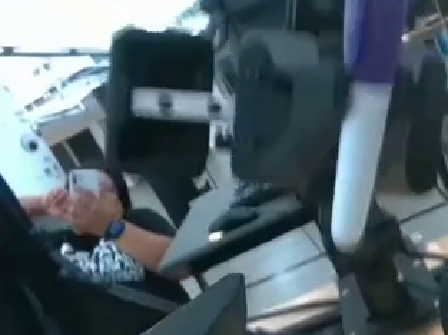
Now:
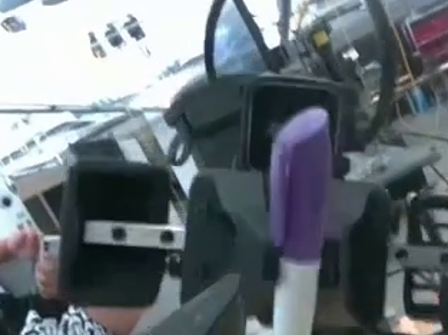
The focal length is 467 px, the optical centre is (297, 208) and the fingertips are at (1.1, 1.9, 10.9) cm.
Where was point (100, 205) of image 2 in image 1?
[146, 77]
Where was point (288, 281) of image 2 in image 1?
[358, 112]
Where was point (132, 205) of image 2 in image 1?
[178, 77]
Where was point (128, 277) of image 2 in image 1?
[176, 148]
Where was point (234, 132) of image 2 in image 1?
[273, 11]
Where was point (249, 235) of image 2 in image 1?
[307, 89]
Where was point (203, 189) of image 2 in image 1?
[254, 55]
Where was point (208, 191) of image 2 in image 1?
[259, 55]
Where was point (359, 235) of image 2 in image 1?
[413, 105]
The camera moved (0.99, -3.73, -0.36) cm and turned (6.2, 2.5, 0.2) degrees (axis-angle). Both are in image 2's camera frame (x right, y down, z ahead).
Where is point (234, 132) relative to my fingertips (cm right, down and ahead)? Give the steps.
In image 1: (273, 11)
Lens distortion: small
Without the rotation = (273, 11) rotated by (-6.2, -2.5, -0.2) degrees = (253, 68)
Parallax in y = 68 − 132 = -64 px
Pixels from centre = 68 − 208 = -140 px
Depth = (focal length × move down − pixels from centre × move ahead) / parallax = (467 × (-3.73) − (-140) × (-0.36)) / (-64) = (-1741.91 − 50.4) / (-64) = -1792.31 / (-64) = 28.0 cm
Right of the camera = (x − centre x) × depth / focal length = (234 − 297) × 28.0 / 467 = -3.8 cm
Down from the camera = (y − centre y) × depth / focal length = (132 − 208) × 28.0 / 467 = -4.6 cm
From the fingertips = (right, down, depth) − fingertips = (-3.8, -4.6, 28.0) − (1.1, 1.9, 10.9) = (-4.9, -6.5, 17.1) cm
Between the fingers? no
